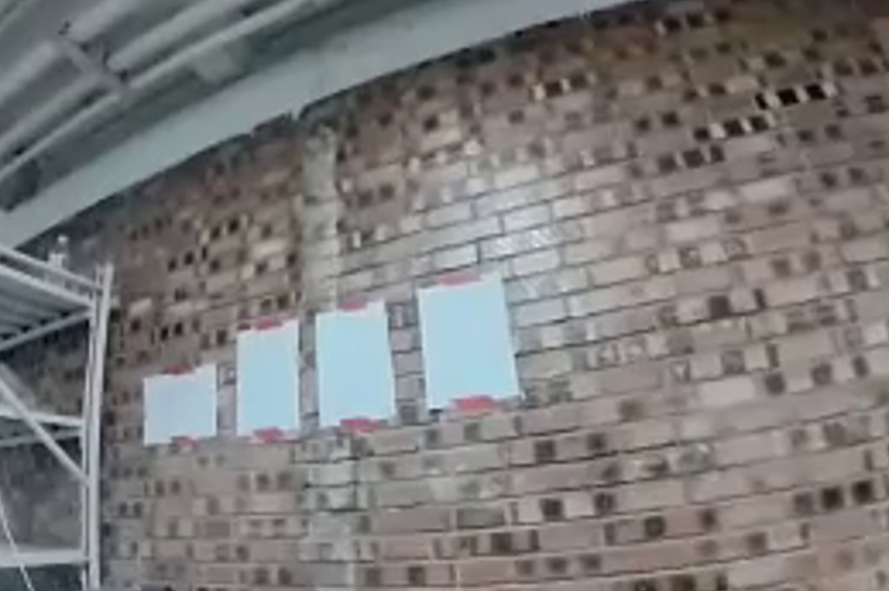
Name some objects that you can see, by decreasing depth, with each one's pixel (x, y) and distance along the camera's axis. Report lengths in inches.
1. white paper sheet: [180, 407], 57.7 in
2. white paper sheet: [266, 362], 54.6 in
3. white paper sheet: [355, 365], 50.4 in
4. white paper sheet: [468, 352], 46.6 in

